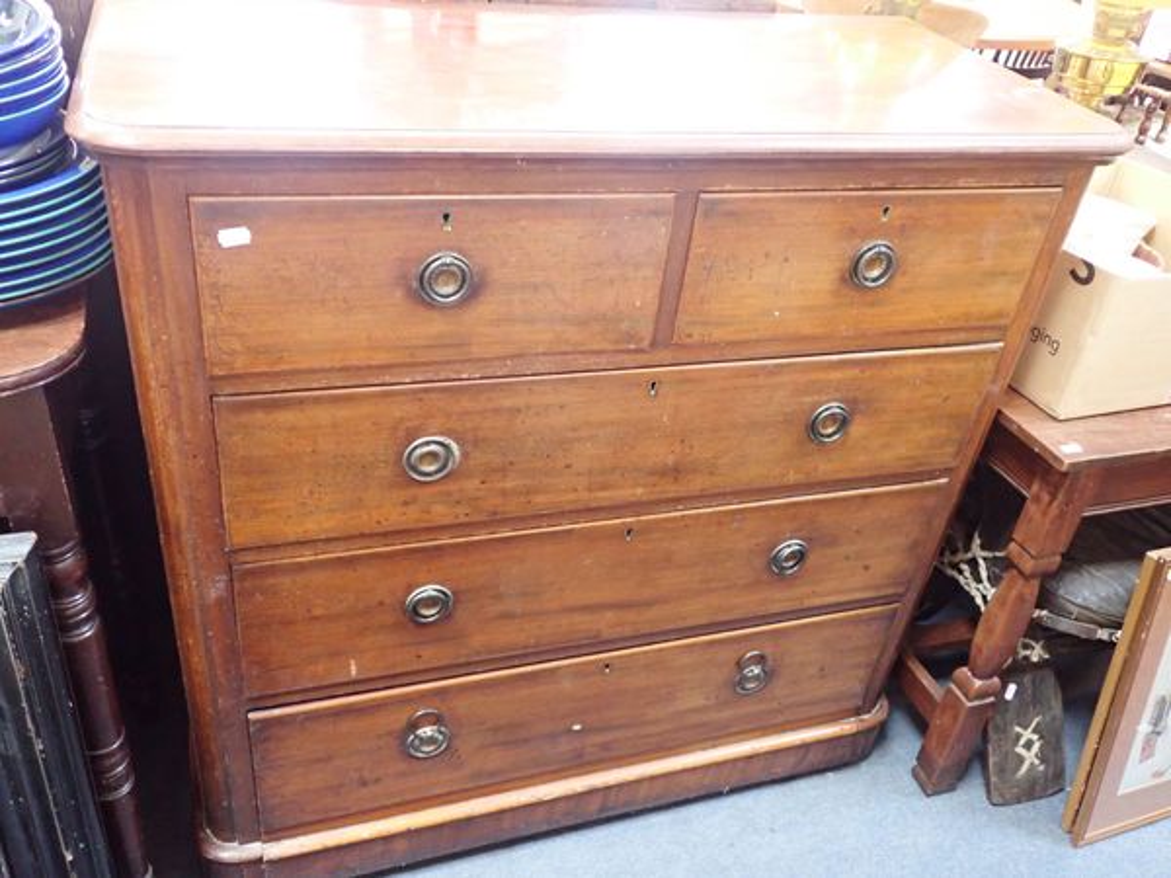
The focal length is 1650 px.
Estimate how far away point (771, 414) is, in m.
2.083
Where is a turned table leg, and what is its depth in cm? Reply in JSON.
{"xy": [1002, 627], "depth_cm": 238.1}
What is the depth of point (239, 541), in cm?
193.5
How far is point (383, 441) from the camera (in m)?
1.923
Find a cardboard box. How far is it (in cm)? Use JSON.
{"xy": [1107, 303], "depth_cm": 214.5}
